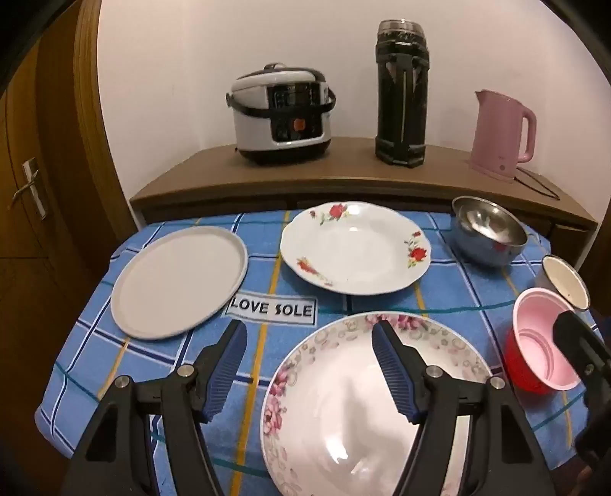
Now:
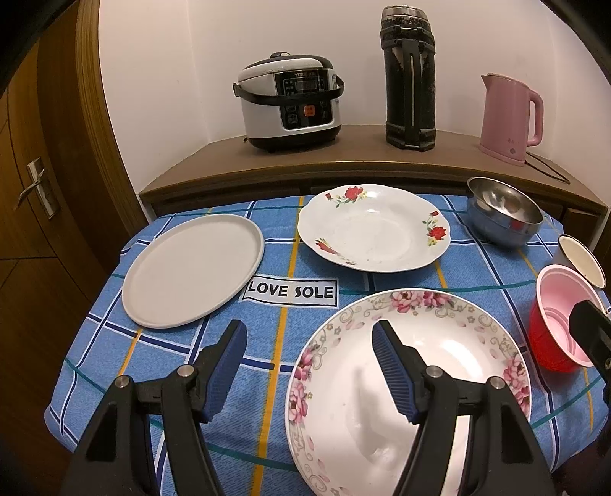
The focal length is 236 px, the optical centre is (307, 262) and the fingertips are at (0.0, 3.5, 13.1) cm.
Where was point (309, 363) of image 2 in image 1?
[285, 380]
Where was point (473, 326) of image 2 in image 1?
[447, 349]
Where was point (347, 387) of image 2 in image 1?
[320, 404]
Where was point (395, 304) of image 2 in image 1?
[369, 326]
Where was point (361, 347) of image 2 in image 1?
[334, 366]
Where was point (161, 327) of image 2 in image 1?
[147, 338]
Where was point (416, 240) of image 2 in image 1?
[396, 261]
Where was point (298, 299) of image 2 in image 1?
[277, 316]
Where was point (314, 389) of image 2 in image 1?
[288, 404]
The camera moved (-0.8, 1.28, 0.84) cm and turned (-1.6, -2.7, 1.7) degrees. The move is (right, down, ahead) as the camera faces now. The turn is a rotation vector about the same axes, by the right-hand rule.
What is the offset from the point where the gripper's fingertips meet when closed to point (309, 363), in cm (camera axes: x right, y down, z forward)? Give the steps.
In image 1: (285, 380)
Lens distortion: too large to triangulate
Depth ~ 14.6 cm
Right of the camera ~ 0.1 cm
Down from the camera ~ 6.6 cm
From the fingertips = (right, down, depth) - fingertips = (0.1, 6.6, 14.6) - (0.0, 3.5, 13.1) = (0.1, 3.1, 1.5) cm
Between the fingers? no
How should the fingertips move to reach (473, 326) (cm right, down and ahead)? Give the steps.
In image 1: (447, 349)
Lens distortion: too large to triangulate
Depth ~ 15.1 cm
Right of the camera ~ 13.4 cm
Down from the camera ~ 5.2 cm
From the fingertips = (right, down, depth) - fingertips = (13.4, 5.2, 15.1) - (0.0, 3.5, 13.1) = (13.4, 1.7, 2.0) cm
Between the fingers? no
